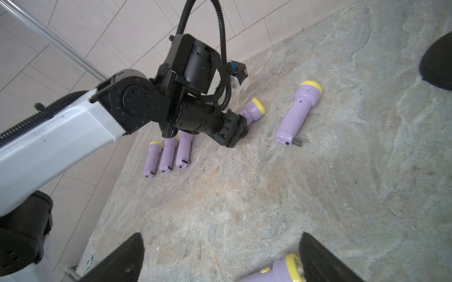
the purple flashlight at (x=309, y=91) sideways distance from gripper ... right by 173 mm
axial distance tip to the purple flashlight at (x=309, y=91) ... 257 mm
EE vertical move in image to aim at the purple flashlight at (x=309, y=91) ... up
